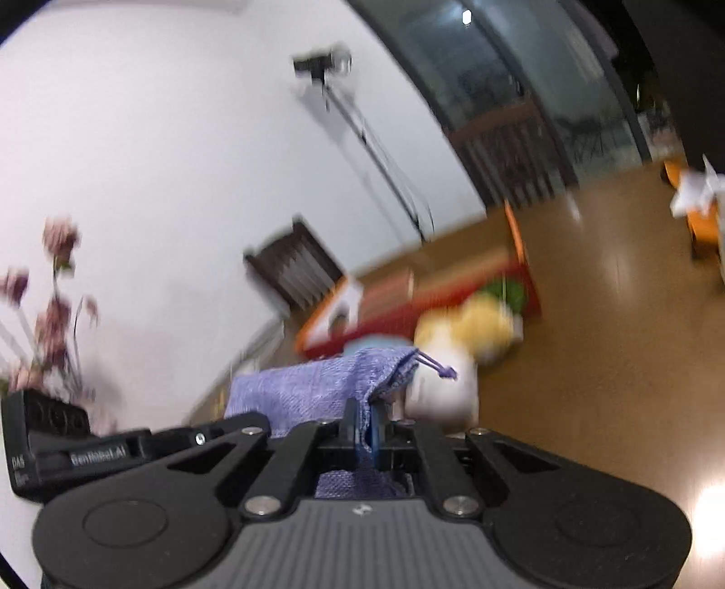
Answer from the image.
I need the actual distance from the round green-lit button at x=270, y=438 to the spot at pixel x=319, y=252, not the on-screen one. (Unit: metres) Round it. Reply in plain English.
This image doesn't seem to have a round green-lit button in it.
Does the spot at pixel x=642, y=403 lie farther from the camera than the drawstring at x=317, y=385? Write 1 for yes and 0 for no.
1
